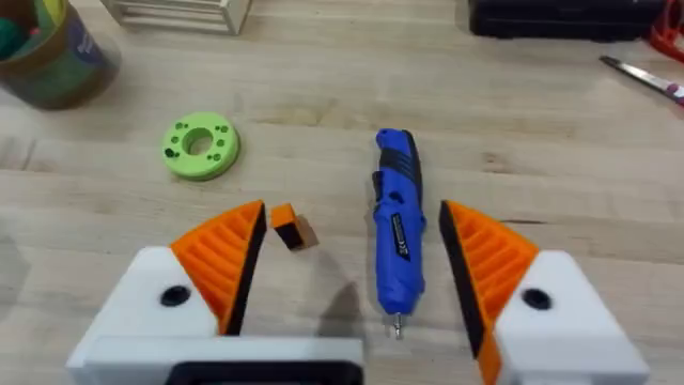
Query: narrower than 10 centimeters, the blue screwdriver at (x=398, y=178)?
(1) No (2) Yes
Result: (2)
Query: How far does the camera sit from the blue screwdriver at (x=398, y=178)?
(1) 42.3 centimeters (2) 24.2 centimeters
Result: (1)
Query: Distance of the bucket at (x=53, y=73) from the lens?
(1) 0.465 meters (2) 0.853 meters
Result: (1)
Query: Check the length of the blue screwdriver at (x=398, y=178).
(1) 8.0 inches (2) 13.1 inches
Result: (1)
